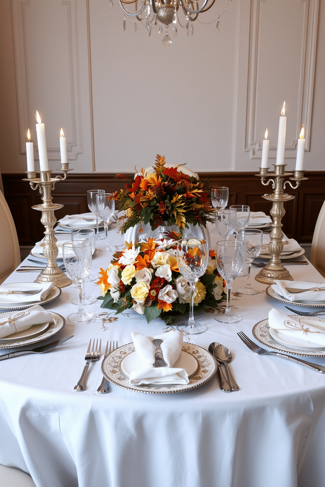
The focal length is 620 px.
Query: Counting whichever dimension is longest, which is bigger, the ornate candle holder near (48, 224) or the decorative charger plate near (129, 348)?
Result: The ornate candle holder.
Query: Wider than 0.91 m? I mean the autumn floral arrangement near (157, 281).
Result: No.
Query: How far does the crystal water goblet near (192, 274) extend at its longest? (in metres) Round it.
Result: Roughly 0.3 m.
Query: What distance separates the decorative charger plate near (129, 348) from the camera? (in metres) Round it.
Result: Roughly 1.6 m.
